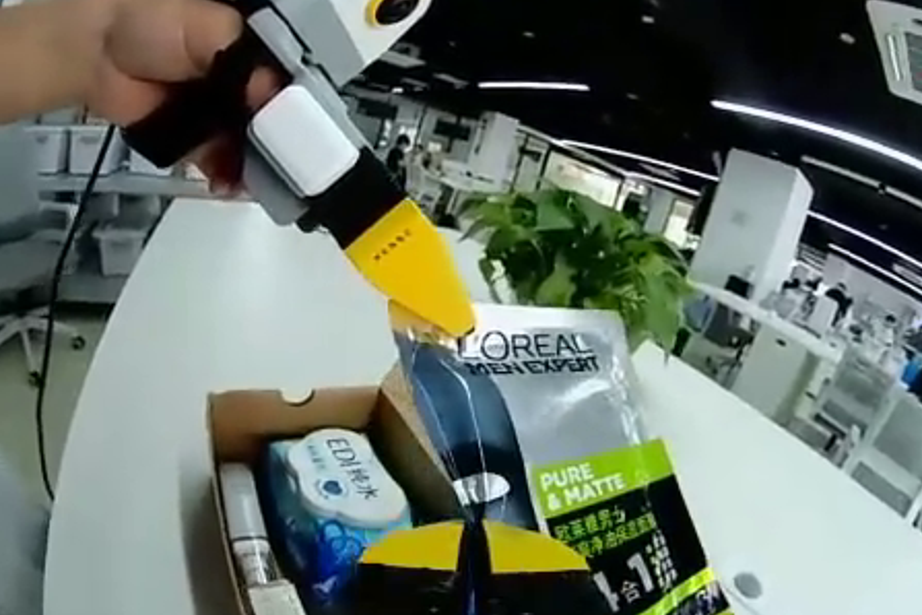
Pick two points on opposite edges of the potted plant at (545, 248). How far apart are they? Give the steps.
Actual span ≈ 34.0 cm
Endpoints: (469, 220), (682, 300)
Span in the image = sqrt((682 - 469)^2 + (300 - 220)^2) = 228 px
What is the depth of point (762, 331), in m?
2.63
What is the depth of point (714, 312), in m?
3.71
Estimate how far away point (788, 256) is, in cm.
452.5
